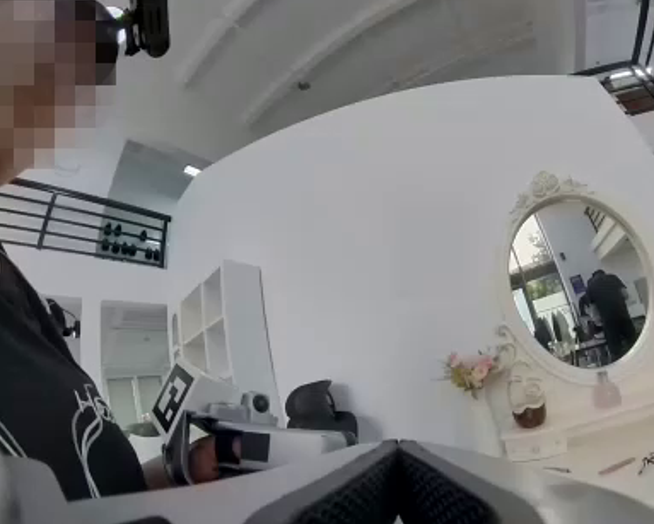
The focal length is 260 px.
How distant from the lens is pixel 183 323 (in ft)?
5.976

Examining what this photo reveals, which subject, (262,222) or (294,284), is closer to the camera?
(294,284)

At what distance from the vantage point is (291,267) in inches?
58.70

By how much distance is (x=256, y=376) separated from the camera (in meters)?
1.342

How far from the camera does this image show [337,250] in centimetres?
127.6

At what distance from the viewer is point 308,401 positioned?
39.04 inches

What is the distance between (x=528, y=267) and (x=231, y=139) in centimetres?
448.8

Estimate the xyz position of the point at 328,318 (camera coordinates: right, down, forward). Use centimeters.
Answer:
(0.3, 26.5, 122.4)

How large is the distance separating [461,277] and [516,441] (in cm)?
57.4

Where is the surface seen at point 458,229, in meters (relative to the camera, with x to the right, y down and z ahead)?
(0.473, -0.136, 0.879)

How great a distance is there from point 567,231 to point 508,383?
0.557m

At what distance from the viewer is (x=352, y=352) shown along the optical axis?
42.73 inches

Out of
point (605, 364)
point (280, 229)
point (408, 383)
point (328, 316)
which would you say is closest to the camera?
point (605, 364)

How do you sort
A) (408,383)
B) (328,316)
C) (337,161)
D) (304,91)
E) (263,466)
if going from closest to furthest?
(263,466) < (408,383) < (328,316) < (337,161) < (304,91)

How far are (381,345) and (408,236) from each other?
463 millimetres

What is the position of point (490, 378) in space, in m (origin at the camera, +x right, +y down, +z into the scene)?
(0.520, 0.365, 0.658)

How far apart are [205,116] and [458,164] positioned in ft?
13.418

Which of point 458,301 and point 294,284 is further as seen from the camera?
point 294,284

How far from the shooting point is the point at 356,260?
1183 mm

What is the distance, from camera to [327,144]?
1.543 meters

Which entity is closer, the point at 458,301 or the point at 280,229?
the point at 458,301

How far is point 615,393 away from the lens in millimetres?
346

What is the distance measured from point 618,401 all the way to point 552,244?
1.769ft
